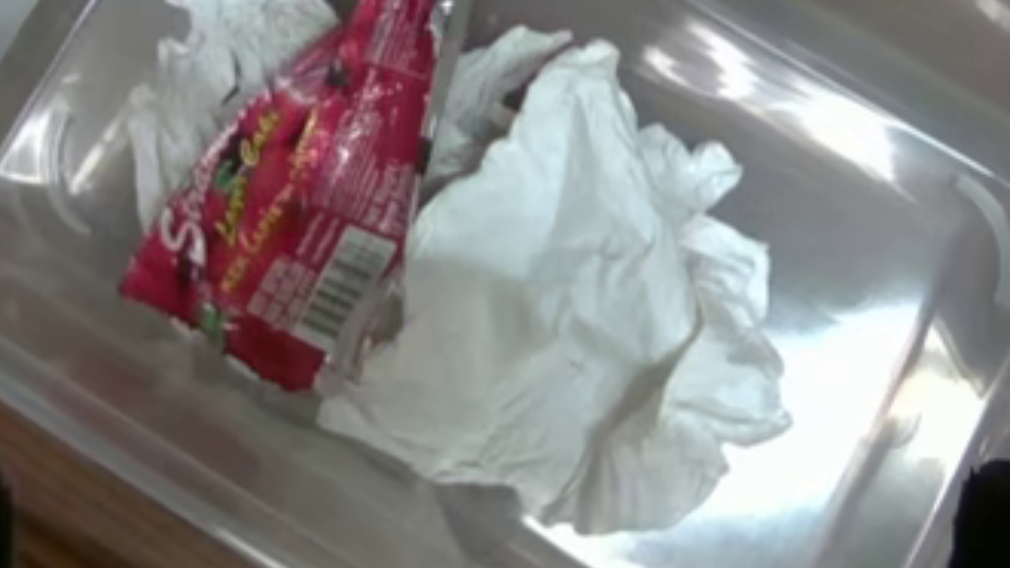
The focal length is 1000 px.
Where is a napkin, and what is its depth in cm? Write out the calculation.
Location: (572, 300)
Opposite edges: (467, 483), (734, 162)
Size in pixels = √((734 − 467)² + (483 − 162)²) = 418 px
Actual size ≈ 11.5 cm
Depth = focal length × actual size ÷ size in pixels = 1000 × 11.5 ÷ 418 = 27.5 cm
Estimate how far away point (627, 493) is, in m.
0.263
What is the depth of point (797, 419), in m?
0.287
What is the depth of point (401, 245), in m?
0.264
